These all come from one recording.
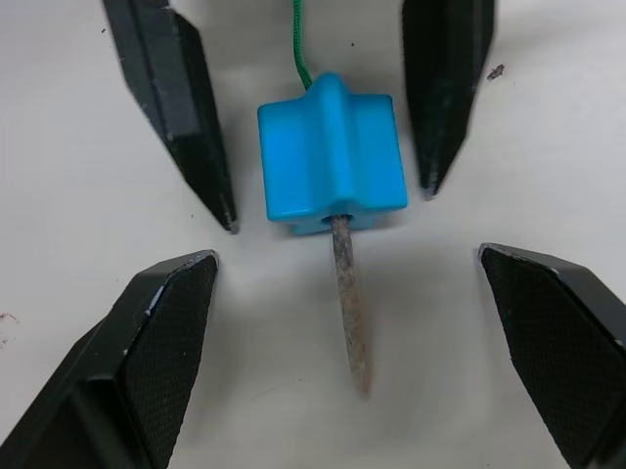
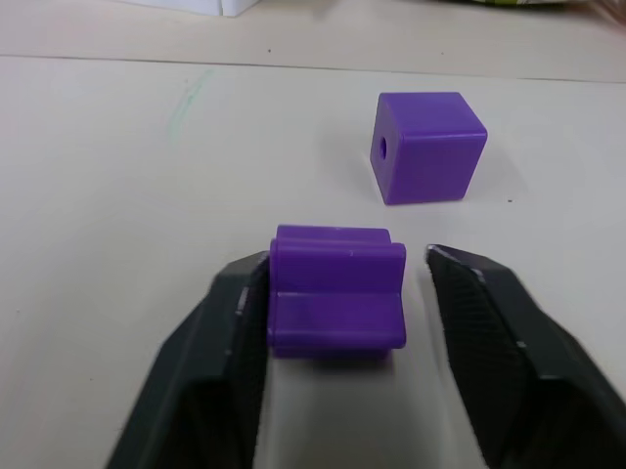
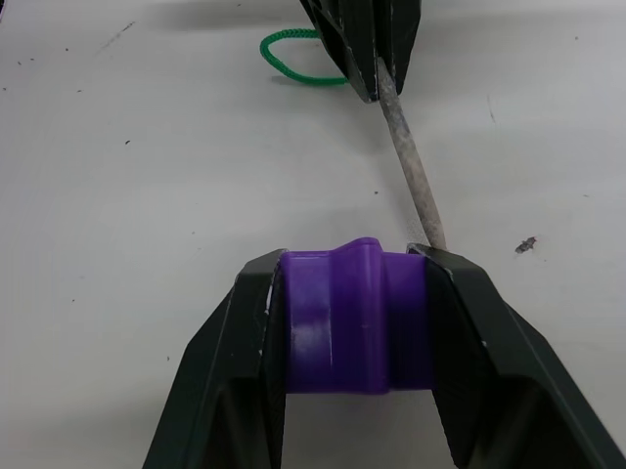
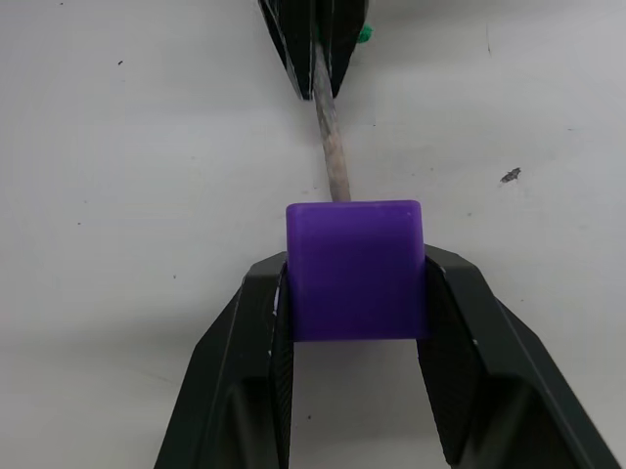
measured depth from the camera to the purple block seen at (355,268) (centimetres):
8
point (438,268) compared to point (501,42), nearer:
point (438,268)
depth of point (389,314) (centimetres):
8
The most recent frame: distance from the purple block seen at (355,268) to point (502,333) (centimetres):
3
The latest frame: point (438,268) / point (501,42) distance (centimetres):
9
